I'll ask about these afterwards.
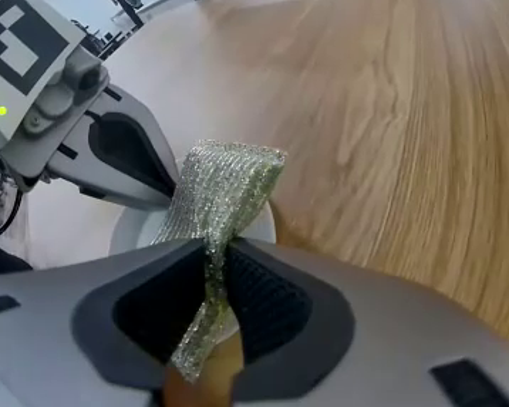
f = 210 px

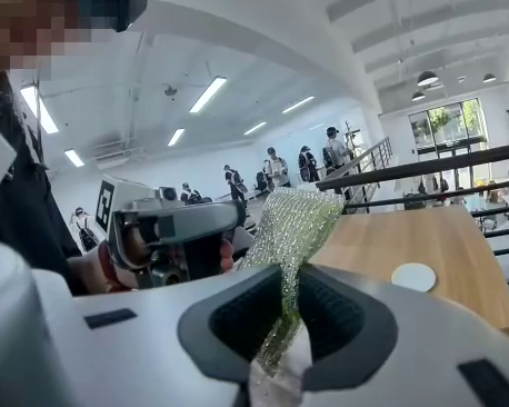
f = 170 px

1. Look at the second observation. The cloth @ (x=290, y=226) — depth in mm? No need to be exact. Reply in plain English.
Roughly 112 mm from the viewpoint.
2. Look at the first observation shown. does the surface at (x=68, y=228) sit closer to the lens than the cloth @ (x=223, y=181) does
No
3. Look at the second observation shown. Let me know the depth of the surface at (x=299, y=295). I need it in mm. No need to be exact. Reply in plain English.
Its depth is about 100 mm.
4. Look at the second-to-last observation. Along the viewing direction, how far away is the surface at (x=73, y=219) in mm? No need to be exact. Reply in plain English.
242 mm.
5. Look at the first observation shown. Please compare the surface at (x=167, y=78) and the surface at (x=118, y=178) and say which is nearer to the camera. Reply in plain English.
Should be the surface at (x=118, y=178).
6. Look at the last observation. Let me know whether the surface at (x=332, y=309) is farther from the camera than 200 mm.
No
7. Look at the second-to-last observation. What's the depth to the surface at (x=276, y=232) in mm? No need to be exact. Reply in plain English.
Approximately 158 mm.
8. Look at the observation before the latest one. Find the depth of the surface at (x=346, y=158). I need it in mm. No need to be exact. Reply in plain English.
About 157 mm.
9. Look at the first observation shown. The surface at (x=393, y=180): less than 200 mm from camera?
Yes
